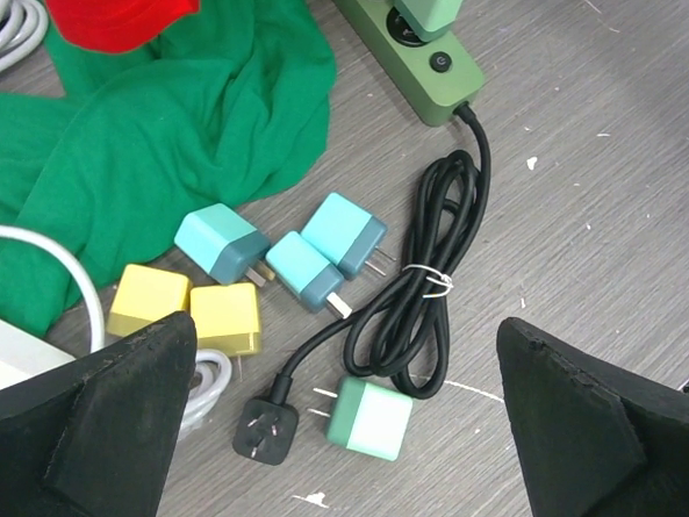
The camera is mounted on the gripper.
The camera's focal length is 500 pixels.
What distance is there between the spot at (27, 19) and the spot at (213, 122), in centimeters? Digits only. 16.1
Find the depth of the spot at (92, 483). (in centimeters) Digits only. 9.0
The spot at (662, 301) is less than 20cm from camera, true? no
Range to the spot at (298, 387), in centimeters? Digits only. 32.8
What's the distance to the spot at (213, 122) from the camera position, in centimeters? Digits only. 32.8
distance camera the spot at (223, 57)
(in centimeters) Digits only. 33.3
